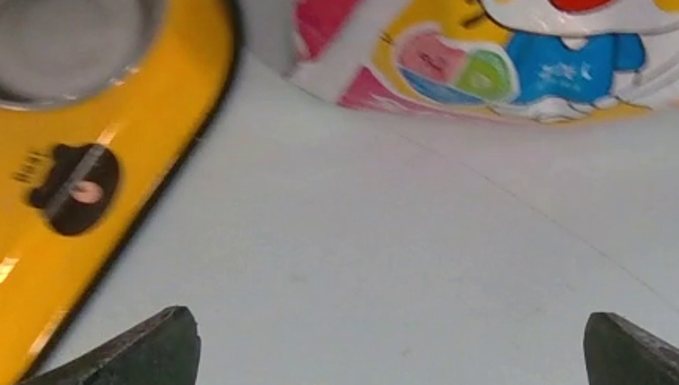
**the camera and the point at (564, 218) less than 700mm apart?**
yes

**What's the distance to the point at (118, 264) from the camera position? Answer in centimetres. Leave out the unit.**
39.9

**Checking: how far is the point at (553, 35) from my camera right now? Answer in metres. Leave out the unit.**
0.292

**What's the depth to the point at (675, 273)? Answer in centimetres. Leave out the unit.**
41.1

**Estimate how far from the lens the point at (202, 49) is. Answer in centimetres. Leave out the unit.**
41.1

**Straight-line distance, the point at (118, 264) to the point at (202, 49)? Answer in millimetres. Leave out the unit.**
133

